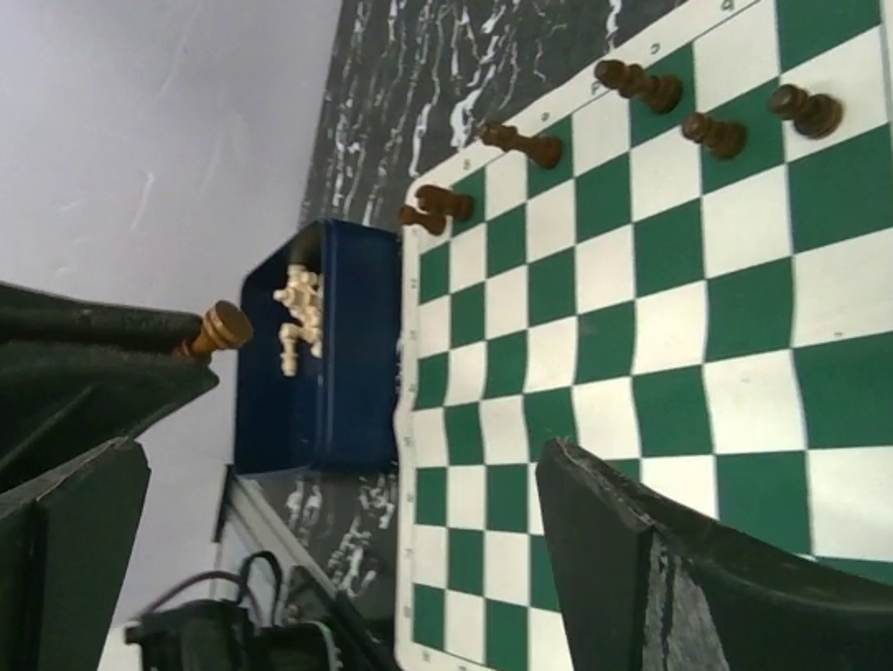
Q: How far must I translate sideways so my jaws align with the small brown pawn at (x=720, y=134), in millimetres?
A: Close to 149 mm right.
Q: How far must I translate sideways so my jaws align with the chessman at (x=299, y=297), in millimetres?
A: Close to 50 mm left.
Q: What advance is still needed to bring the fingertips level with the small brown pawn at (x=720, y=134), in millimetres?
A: 172 mm in the pointing direction.
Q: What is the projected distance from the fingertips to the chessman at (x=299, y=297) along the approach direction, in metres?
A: About 0.343 m along the axis.
